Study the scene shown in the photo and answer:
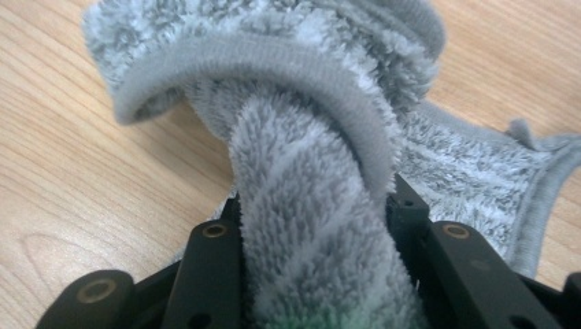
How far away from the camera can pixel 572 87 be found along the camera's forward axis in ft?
0.398

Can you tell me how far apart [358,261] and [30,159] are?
135 millimetres

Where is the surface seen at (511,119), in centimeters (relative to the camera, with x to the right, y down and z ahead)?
(9.1, -1.8, 12.1)

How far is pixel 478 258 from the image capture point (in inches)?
2.46

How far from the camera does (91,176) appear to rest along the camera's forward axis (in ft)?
0.390

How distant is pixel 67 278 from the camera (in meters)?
0.114

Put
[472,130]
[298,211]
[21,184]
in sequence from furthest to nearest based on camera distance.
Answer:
[21,184]
[472,130]
[298,211]

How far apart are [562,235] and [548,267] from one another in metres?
0.017

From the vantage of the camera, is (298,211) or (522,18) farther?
(522,18)

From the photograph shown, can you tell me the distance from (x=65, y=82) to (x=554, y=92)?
20.3 cm

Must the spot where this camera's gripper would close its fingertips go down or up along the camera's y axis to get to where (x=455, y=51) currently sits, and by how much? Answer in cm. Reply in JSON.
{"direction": "up", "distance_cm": 5.4}

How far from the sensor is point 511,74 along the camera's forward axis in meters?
0.122

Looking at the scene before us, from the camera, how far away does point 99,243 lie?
0.115m

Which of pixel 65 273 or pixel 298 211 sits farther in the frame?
pixel 65 273

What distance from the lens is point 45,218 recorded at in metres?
0.117

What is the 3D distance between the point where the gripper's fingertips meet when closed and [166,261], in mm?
64

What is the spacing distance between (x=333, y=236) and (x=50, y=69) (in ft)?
0.458

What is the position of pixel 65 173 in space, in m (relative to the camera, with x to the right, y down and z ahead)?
(-0.091, 0.004, 0.119)

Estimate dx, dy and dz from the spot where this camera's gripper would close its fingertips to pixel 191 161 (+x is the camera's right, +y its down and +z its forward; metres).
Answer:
(-0.048, -0.008, 0.006)

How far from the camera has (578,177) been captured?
117 mm

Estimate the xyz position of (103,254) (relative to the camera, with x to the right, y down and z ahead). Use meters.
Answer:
(-0.072, 0.035, 0.115)

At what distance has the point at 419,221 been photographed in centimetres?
7.6

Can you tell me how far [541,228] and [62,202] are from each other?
0.176 m

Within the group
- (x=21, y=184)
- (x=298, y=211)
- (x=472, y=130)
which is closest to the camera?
(x=298, y=211)

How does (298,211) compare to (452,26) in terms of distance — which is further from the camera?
(452,26)

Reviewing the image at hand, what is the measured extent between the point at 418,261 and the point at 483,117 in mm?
79

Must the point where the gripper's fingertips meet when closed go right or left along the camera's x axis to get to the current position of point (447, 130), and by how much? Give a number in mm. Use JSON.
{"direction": "right", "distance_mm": 43}
